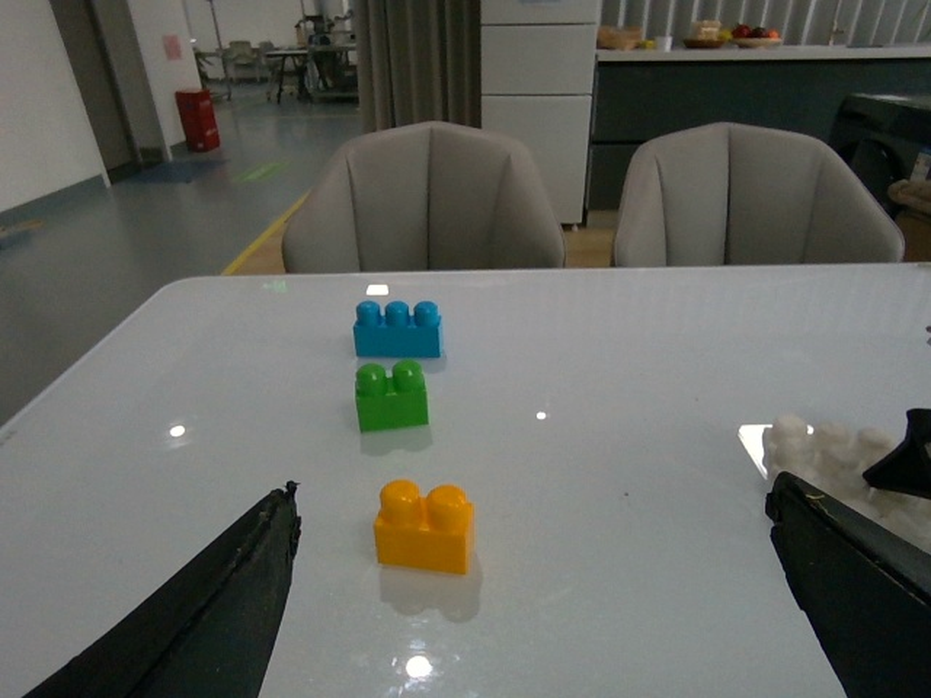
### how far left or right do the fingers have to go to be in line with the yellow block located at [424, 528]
1.4 in left.

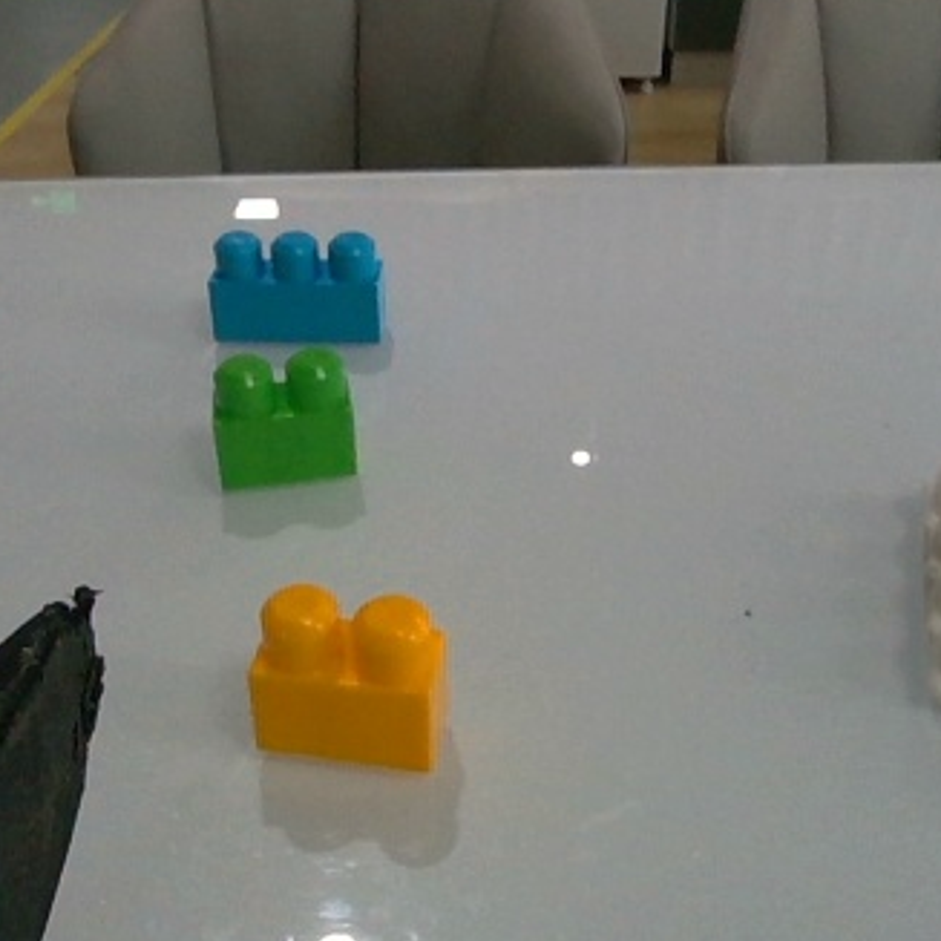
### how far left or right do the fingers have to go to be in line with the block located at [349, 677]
1.4 in left.

